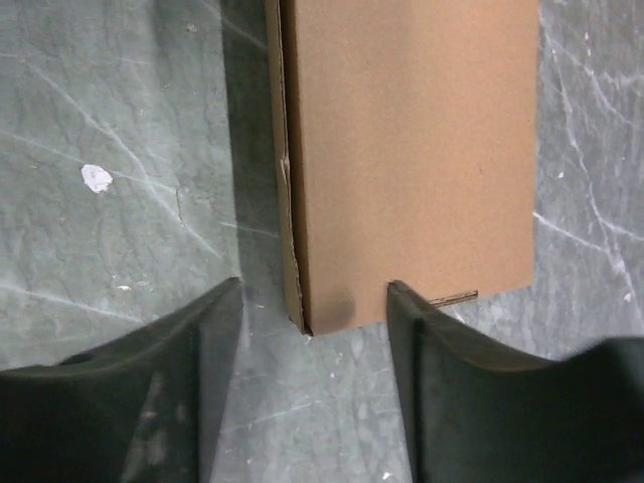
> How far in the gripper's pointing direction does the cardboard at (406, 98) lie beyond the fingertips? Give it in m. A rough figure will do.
~0.07 metres
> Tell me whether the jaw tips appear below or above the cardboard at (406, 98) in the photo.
below
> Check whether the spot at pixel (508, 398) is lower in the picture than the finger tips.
yes
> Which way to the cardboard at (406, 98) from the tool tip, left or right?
right
